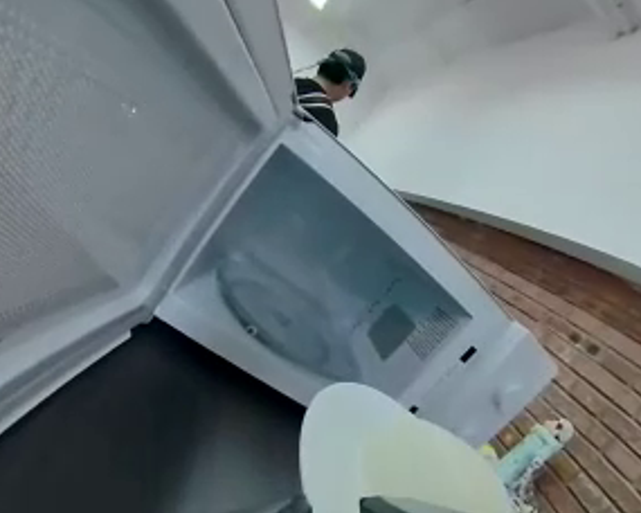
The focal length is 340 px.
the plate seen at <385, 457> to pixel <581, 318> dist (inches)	42.0
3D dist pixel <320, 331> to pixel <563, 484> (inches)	29.3
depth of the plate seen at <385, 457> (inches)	5.5
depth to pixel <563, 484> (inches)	23.8
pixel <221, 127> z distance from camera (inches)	7.7
